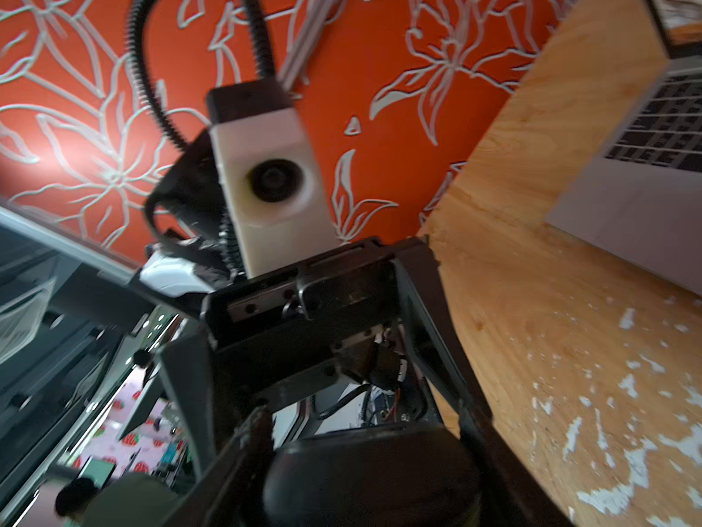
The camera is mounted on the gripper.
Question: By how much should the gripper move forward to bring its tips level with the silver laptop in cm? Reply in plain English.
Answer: The silver laptop is 20.9 cm ahead.

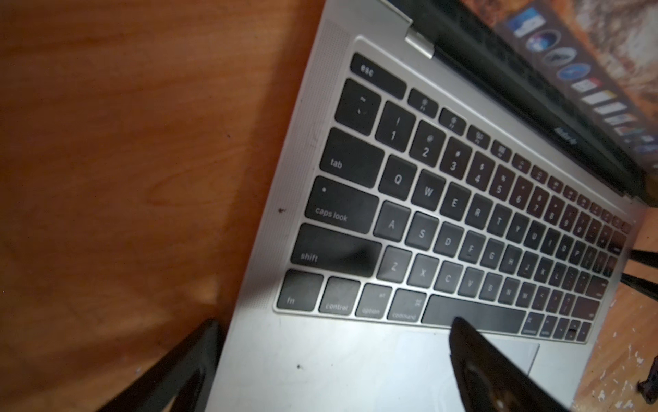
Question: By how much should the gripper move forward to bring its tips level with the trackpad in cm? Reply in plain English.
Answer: The trackpad is 1.3 cm ahead.

